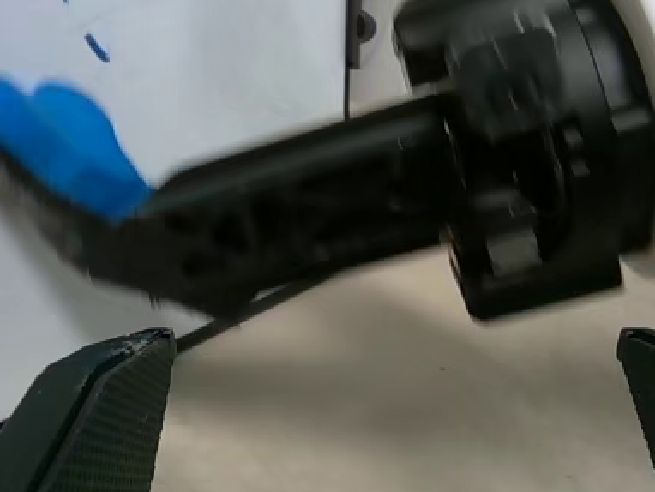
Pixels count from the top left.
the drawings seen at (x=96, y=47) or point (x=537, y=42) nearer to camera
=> Point (x=537, y=42).
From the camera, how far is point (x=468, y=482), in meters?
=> Roughly 0.178 m.
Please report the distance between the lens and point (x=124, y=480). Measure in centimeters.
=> Roughly 8.0 cm.
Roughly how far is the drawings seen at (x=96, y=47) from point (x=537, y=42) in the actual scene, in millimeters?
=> Roughly 113 mm.
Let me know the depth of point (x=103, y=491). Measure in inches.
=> Roughly 2.9 in.
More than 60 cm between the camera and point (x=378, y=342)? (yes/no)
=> No.
